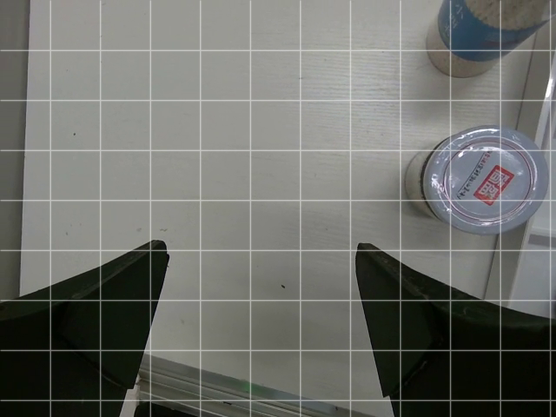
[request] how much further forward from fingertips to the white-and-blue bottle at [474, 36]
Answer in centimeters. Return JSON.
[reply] {"answer_cm": 12.8}
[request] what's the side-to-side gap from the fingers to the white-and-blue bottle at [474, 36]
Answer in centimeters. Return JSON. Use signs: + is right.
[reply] {"right_cm": 12.5}
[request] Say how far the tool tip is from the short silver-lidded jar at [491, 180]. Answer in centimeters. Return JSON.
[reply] {"answer_cm": 13.6}
